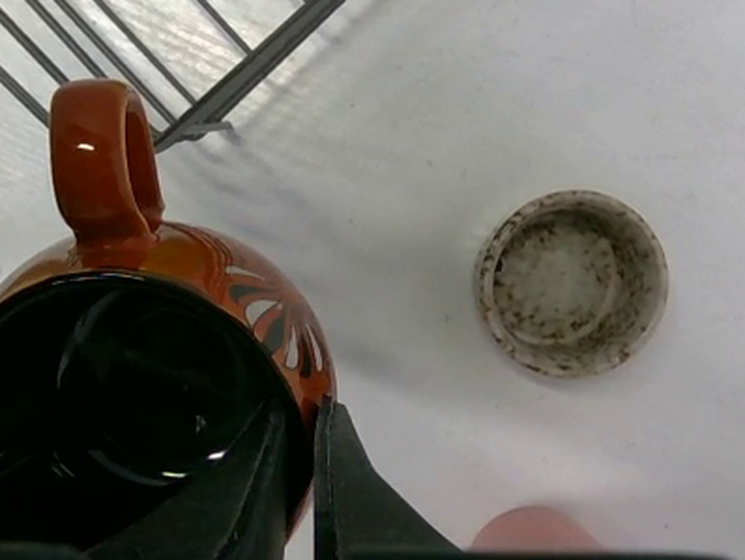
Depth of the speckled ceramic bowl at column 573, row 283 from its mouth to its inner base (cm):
3.3
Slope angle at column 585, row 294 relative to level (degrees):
2
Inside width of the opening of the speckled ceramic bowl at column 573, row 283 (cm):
6.5
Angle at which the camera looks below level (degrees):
86
